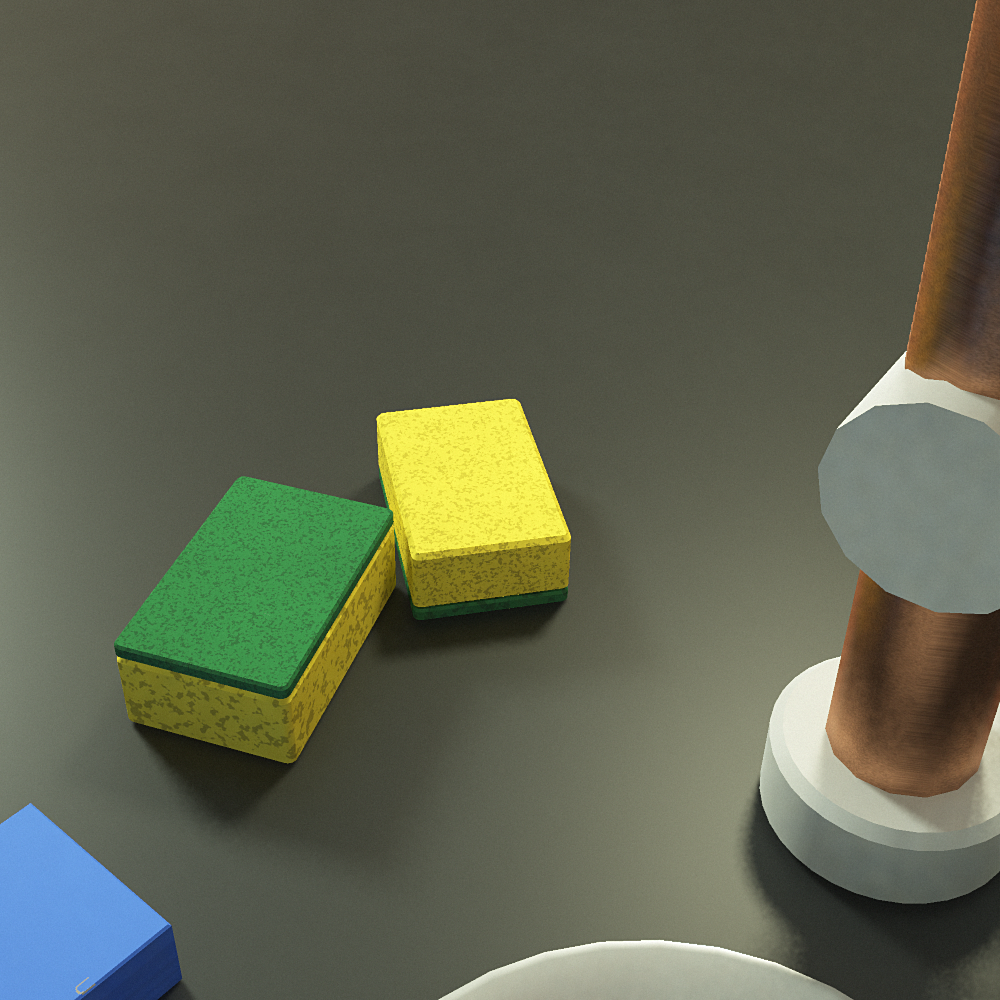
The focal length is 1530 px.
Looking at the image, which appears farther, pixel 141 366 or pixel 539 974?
pixel 141 366

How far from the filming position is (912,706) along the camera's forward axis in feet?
1.527

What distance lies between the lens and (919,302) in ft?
1.324

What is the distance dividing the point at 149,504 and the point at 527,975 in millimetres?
290

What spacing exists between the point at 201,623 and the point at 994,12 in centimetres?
33.0

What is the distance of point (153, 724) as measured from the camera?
1.808 ft

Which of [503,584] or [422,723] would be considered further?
[503,584]

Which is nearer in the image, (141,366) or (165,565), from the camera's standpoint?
(165,565)

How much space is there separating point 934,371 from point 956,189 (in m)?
0.050

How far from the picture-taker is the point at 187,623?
54.0 centimetres

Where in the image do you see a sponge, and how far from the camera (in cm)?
(259, 618), 54.2 cm

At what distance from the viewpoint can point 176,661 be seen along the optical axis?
526 millimetres

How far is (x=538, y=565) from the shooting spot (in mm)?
594

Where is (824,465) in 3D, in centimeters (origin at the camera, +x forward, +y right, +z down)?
(42.3, 9.0, -1.0)

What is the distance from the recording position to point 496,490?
610 mm

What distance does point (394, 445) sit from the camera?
0.632m

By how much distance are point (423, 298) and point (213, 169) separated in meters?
0.189

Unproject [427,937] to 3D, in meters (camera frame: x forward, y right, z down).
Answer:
(0.487, -0.023, 0.140)
